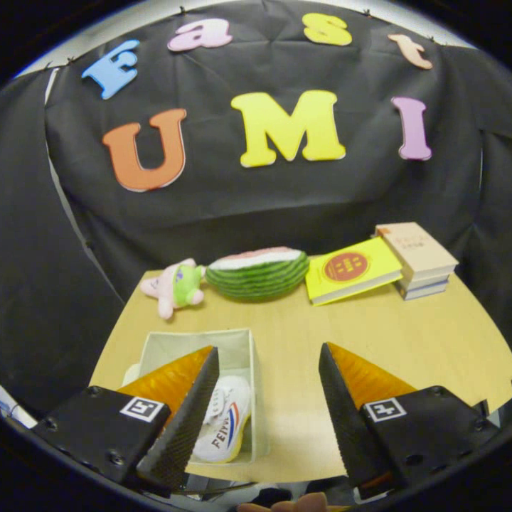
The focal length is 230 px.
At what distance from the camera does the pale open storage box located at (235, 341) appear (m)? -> Relative to the camera, the pale open storage box located at (235, 341) sits at a depth of 0.367 m.
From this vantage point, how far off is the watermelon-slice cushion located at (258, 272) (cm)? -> The watermelon-slice cushion located at (258, 272) is at a depth of 58.3 cm.
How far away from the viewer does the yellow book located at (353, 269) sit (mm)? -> In camera coordinates, the yellow book located at (353, 269) has a depth of 634 mm.
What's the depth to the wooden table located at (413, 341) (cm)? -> The camera sees the wooden table located at (413, 341) at a depth of 45.9 cm.
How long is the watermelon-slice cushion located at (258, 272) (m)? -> The overall length of the watermelon-slice cushion located at (258, 272) works out to 0.276 m.
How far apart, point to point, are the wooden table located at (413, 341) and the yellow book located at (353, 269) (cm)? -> The vector from the wooden table located at (413, 341) to the yellow book located at (353, 269) has a length of 29.7 cm.
